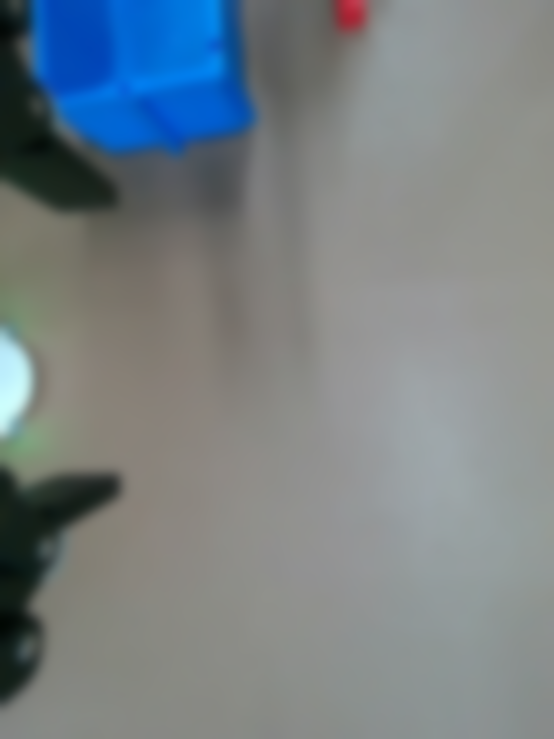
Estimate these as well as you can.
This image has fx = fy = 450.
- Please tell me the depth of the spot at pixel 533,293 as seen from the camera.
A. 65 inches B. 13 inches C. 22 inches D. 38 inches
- C.
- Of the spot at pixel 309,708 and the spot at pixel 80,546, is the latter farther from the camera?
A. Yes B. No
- A.
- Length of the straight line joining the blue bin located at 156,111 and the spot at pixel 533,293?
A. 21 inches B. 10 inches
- A.
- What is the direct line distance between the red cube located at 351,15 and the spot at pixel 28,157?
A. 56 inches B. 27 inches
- B.
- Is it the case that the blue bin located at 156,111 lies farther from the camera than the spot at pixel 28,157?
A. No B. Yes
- B.
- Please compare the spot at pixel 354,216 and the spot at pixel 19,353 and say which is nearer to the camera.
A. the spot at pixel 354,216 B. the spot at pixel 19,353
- A.
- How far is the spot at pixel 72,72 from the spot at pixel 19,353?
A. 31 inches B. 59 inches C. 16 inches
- C.
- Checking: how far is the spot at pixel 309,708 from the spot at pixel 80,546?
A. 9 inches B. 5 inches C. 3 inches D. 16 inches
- D.
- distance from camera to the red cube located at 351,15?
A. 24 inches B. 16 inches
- A.
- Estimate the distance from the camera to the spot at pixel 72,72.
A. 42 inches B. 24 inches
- B.
